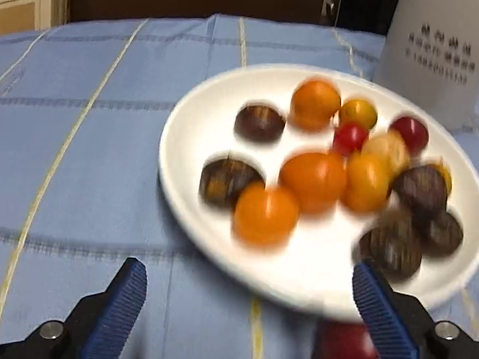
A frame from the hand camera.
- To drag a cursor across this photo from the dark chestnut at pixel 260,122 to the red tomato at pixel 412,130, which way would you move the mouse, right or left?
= right
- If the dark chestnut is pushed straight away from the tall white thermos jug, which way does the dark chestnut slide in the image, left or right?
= left
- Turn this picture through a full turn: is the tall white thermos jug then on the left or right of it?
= right
